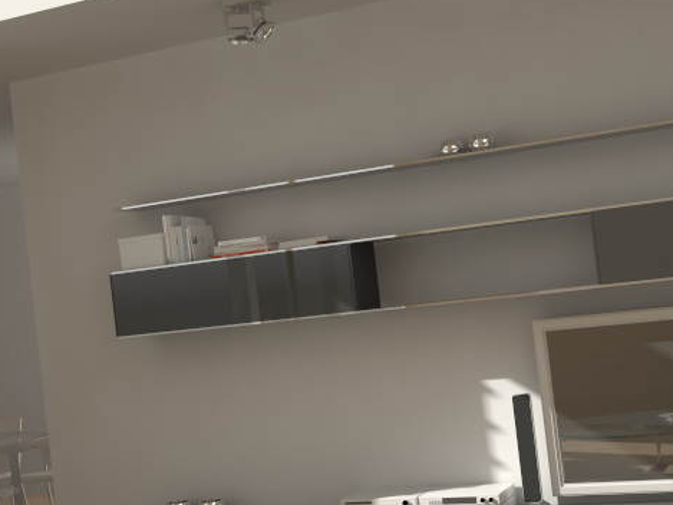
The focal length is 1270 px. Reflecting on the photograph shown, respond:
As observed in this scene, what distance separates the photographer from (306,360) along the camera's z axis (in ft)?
19.1

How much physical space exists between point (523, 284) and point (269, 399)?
51.2 inches

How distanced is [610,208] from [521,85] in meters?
0.74

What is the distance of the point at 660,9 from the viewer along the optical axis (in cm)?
524

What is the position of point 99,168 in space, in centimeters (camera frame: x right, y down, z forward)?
(-117, -41, 621)

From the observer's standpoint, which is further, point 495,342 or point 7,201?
point 7,201

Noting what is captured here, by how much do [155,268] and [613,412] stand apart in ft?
6.85

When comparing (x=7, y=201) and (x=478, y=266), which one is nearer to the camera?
(x=478, y=266)

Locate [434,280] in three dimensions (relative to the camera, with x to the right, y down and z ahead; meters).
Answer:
(0.42, 0.12, 5.60)

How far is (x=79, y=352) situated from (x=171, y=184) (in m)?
0.98

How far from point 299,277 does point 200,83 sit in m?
1.14

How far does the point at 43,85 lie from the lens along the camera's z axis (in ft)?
20.7

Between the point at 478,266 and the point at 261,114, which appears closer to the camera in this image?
the point at 478,266

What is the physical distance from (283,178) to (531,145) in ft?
3.93

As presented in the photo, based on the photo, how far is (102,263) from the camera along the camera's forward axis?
6206 millimetres

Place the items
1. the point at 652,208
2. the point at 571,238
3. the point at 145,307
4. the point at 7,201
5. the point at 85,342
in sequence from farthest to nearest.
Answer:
the point at 7,201, the point at 85,342, the point at 145,307, the point at 571,238, the point at 652,208

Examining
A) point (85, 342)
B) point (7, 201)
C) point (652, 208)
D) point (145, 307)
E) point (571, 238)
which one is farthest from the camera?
point (7, 201)

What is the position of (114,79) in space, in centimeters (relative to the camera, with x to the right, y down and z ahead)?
(-109, -85, 617)

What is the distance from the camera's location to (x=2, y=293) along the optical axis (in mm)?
10984

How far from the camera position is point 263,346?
232 inches

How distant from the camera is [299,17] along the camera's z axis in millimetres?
5776

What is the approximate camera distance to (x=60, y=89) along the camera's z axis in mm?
6280

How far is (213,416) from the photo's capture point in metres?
6.00
